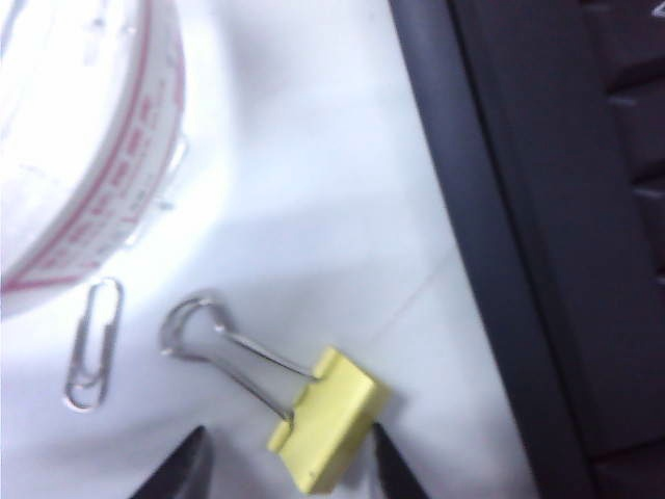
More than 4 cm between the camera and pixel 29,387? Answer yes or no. yes
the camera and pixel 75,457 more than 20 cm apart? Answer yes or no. no
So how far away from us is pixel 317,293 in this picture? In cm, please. about 10.6 cm
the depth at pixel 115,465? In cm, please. about 10.1 cm
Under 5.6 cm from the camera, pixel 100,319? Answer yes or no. no
